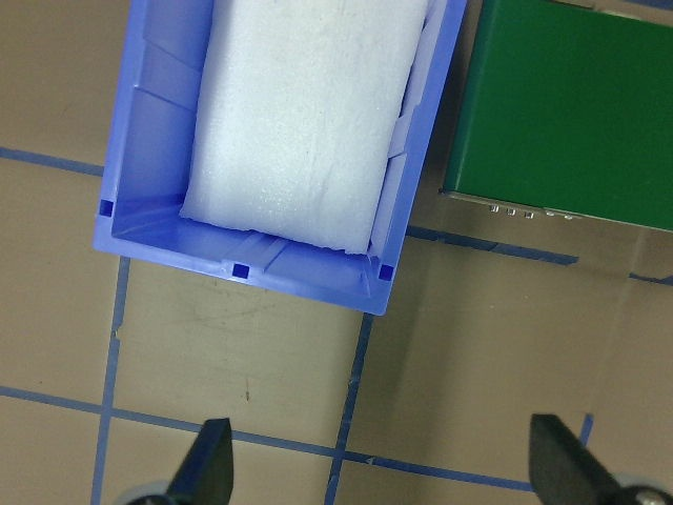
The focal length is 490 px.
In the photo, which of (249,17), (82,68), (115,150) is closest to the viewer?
(115,150)

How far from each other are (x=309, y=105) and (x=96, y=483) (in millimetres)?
441

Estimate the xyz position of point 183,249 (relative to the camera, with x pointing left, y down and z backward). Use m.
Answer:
(0.107, -0.003, -0.335)

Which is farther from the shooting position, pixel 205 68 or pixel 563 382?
pixel 563 382

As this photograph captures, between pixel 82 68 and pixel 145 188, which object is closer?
pixel 145 188

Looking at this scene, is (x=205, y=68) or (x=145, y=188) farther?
(x=205, y=68)

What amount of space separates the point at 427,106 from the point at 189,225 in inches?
8.72

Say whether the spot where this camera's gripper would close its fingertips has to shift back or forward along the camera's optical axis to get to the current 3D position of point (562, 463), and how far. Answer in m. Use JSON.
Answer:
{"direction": "back", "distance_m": 0.036}

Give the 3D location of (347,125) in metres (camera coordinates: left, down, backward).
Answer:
(-0.007, -0.108, -0.409)

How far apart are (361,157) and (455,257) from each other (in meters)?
0.13

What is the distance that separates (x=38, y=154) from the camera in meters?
0.45

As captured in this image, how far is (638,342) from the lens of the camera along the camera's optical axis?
0.47 m

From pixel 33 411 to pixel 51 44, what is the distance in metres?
0.36

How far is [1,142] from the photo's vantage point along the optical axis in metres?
0.45

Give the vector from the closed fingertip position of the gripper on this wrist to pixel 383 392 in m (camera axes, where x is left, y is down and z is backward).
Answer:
(-0.031, 0.080, -0.325)

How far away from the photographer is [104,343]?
0.48m

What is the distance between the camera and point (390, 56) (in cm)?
39.9

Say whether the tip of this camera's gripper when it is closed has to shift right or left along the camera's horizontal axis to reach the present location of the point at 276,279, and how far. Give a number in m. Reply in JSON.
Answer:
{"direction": "left", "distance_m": 0.055}

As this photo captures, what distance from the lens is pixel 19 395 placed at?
49.1 centimetres

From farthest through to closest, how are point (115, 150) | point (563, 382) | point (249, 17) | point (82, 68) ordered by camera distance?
point (563, 382)
point (82, 68)
point (249, 17)
point (115, 150)

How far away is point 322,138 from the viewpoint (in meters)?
0.41

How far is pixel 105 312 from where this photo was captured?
1.557 ft

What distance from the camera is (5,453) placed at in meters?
0.50

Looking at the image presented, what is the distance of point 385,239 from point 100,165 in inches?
11.37

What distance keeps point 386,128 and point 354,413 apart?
0.914 feet

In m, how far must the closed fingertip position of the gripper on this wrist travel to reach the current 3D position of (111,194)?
0.24

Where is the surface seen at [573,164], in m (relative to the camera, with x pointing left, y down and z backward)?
(-0.178, -0.068, -0.371)
